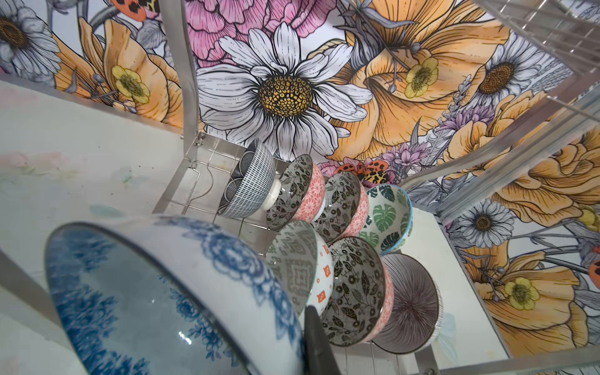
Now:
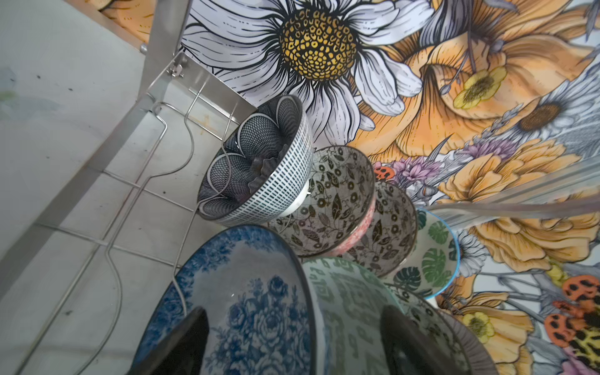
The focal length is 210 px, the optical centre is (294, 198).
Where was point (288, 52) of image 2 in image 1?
[267, 105]
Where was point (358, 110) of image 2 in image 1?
[331, 125]
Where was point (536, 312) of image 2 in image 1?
[577, 264]
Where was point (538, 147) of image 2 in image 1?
[518, 102]
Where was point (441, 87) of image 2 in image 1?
[387, 88]
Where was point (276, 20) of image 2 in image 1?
[253, 90]
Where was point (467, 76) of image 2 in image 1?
[405, 73]
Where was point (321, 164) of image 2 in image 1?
[296, 171]
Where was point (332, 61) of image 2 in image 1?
[297, 100]
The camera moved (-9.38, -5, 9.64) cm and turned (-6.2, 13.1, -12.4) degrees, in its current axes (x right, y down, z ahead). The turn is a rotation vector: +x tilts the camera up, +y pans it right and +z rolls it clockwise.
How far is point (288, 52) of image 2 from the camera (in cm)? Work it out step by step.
Match in image 1: (267, 105)
Lens distortion: small, but non-square pixels can throw off triangulation
Depth by eye ≈ 28.5 cm
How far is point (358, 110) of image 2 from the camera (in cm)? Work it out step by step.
Match in image 1: (331, 125)
Lens distortion: small
With the camera's turn undone = (331, 125) rotated by (6.2, -13.1, 12.4) degrees = (301, 105)
Parallax in x = 301 − 358 = -57 px
Pixels from centre = 301 − 294 = 7 px
Depth = (focal length × move right − pixels from centre × move ahead) / parallax = (210 × (-9.38) − 7 × 9.64) / (-57) = (-1969.8 − 67.48) / (-57) = -2037.28 / (-57) = 35.7 cm
